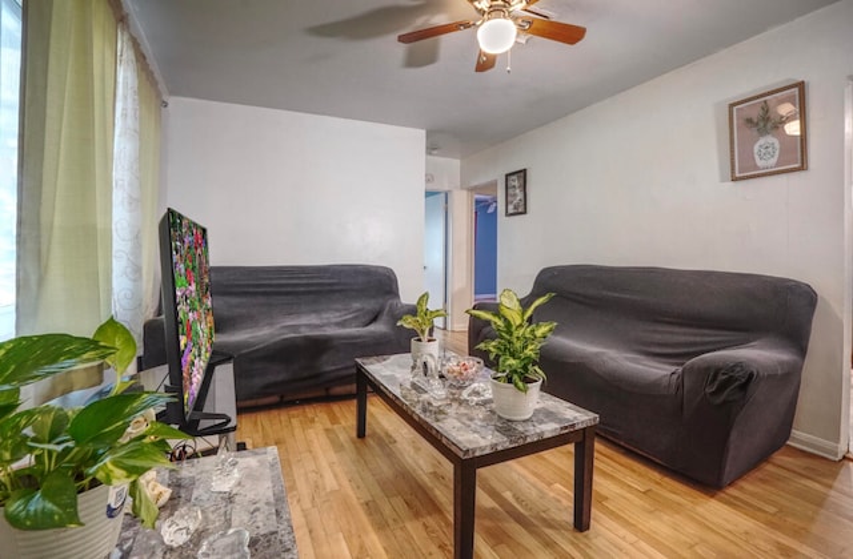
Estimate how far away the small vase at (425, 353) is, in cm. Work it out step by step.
Edge pixels: (410, 351), (440, 351)
Real size ≈ 15.5 cm
Apparent size = 440 - 410 = 30 px
Focal length ≈ 390 px
Depth = focal length * real size / apparent size = 390 * 15.5 / 30 = 201.5 cm
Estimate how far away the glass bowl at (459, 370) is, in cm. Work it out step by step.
Edge pixels: (441, 370), (481, 370)
Real size ≈ 17.9 cm
Apparent size = 481 - 441 = 40 px
Depth = focal length * real size / apparent size = 390 * 17.9 / 40 = 174.5 cm
